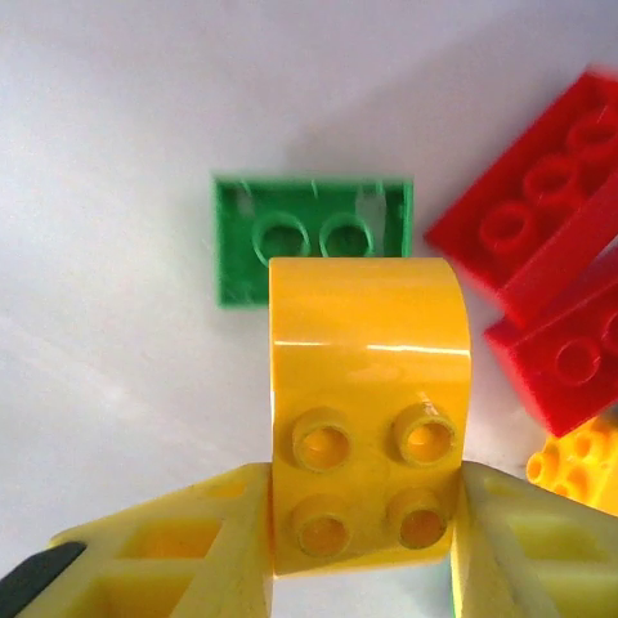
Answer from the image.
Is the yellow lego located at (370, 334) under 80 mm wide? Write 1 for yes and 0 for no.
1

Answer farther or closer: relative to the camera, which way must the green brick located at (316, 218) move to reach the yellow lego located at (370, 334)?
closer

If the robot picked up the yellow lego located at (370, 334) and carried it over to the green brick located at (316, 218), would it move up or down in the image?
up

